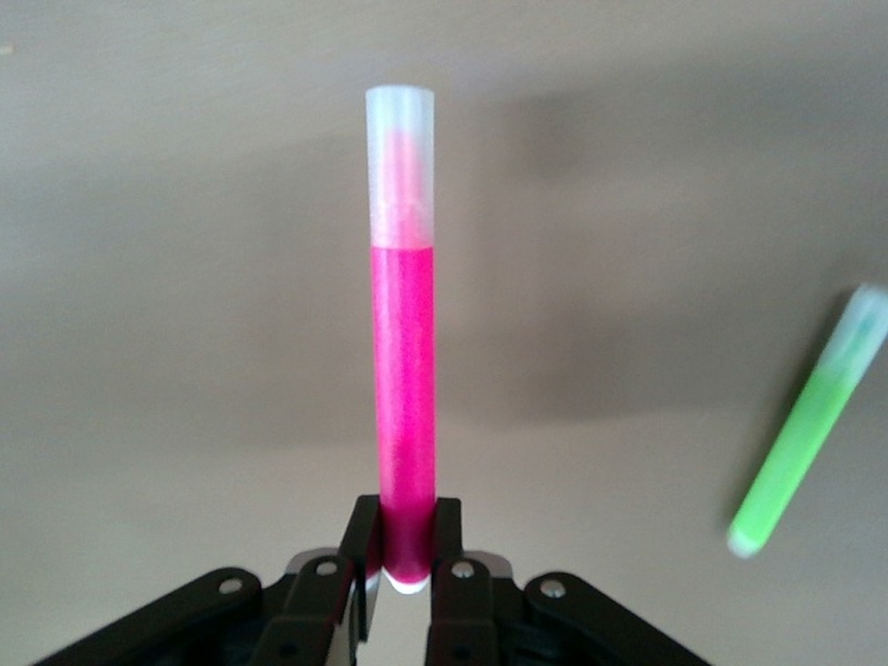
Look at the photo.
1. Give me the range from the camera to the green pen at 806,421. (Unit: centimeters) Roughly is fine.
22 centimeters
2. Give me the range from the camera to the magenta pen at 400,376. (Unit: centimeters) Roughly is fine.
13 centimeters
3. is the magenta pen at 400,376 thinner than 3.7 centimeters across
Yes
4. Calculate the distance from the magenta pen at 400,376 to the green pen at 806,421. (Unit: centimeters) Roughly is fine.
18 centimeters
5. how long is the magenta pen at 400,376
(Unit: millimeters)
128 millimeters
